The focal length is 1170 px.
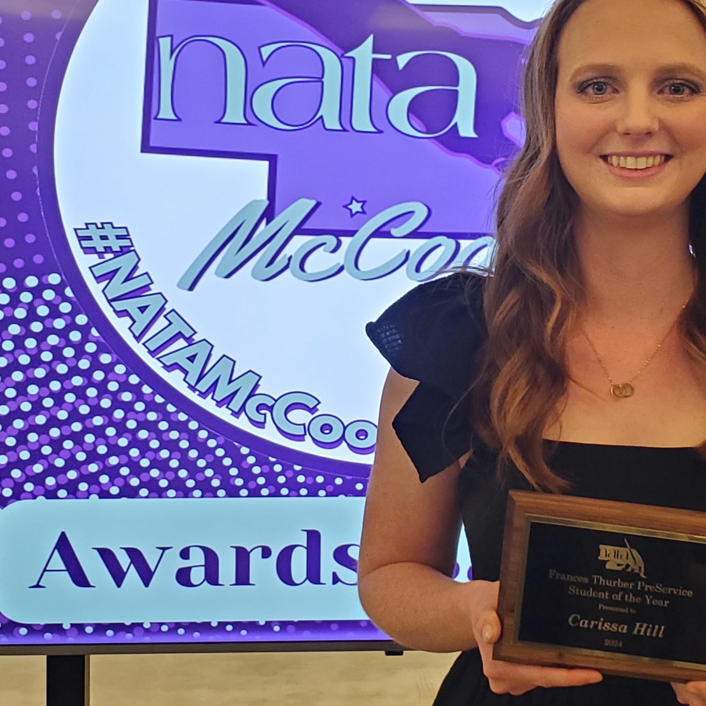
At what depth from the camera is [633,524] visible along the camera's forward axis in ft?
4.09

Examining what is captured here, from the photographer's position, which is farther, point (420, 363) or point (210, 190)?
point (210, 190)

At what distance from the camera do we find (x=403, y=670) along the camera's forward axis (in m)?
4.20

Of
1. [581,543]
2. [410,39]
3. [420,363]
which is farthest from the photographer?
[410,39]

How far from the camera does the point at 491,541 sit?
1.49 metres

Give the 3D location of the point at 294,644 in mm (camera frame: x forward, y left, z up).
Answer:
(2218, 108, -541)

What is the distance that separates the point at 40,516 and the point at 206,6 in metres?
0.98

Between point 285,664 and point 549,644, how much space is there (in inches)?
123

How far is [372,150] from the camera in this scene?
2159 mm

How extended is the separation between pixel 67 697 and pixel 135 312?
0.84m

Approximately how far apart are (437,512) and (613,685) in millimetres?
317

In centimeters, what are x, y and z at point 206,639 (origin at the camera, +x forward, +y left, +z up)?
(221, 27, -53)

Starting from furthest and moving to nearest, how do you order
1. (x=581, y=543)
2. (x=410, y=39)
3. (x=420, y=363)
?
(x=410, y=39) → (x=420, y=363) → (x=581, y=543)

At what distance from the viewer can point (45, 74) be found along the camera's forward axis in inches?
84.4

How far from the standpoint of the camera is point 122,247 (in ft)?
7.12

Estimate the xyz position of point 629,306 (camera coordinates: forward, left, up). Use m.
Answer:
(1.56, -0.37, 0.06)

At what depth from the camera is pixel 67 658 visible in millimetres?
2475

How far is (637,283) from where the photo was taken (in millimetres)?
1553

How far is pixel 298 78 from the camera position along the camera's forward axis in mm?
2143

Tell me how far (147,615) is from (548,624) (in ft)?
3.63

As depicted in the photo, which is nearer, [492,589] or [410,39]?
[492,589]

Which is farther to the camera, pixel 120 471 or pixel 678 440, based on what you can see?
pixel 120 471

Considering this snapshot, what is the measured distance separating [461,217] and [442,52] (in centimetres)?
31
